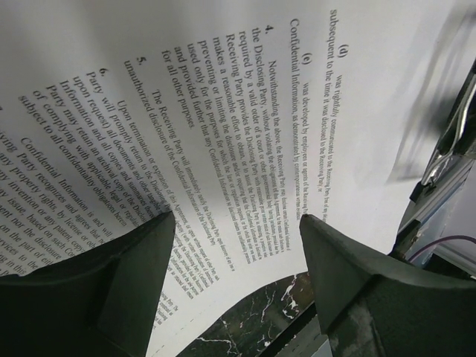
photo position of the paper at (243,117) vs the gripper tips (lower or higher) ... higher
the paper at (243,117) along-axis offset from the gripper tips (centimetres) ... 4
